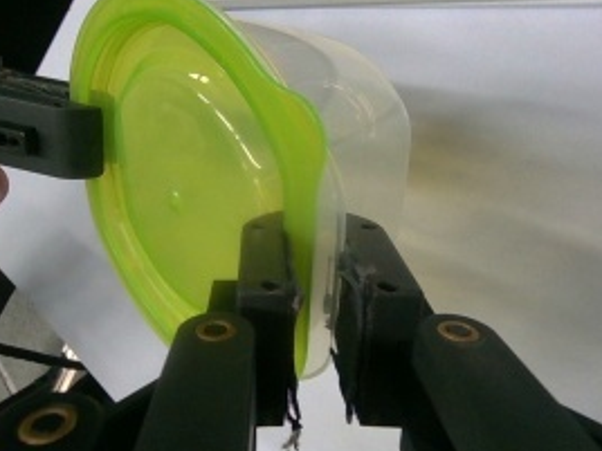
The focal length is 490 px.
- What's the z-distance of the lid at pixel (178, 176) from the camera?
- 13.9 cm, roughly.
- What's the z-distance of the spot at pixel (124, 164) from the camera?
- 15.8 cm, roughly.
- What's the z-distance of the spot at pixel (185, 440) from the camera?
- 5.0 cm, roughly.
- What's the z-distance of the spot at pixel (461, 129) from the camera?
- 20.5 cm, roughly.
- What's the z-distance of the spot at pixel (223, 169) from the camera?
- 12.2 cm, roughly.
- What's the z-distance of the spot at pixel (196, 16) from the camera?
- 9.6 cm, roughly.
